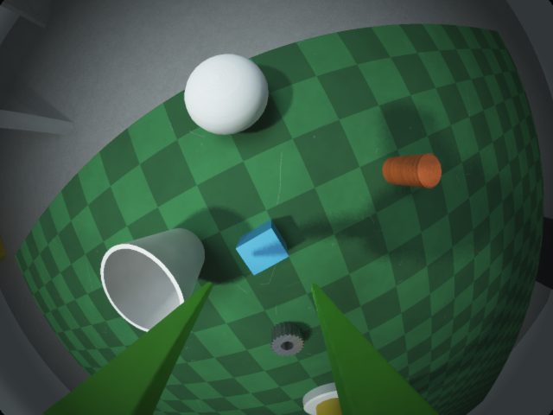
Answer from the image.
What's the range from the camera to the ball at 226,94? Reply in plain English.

The ball at 226,94 sits about 12.2 cm away.

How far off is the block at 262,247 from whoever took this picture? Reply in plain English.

The block at 262,247 sits about 16.9 cm away.

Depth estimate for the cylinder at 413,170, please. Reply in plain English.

Somewhere near 14.3 cm.

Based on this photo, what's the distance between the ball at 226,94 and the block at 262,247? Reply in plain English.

Approximately 11.7 cm.

